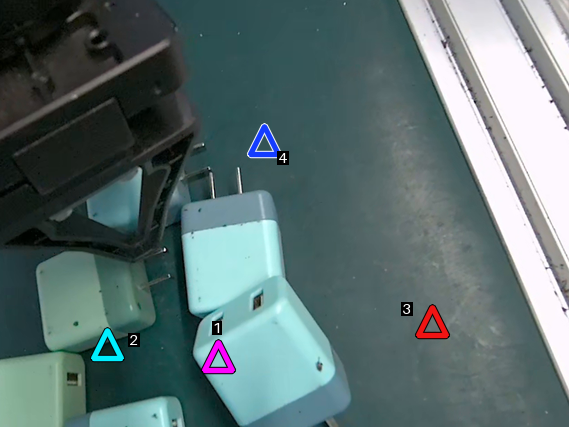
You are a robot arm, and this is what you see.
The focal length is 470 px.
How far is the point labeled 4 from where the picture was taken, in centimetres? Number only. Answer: 22.8
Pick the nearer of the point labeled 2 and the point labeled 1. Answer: point labeled 1
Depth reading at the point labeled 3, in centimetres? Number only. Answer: 20.3
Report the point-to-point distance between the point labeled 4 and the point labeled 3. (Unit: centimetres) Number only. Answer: 10.2
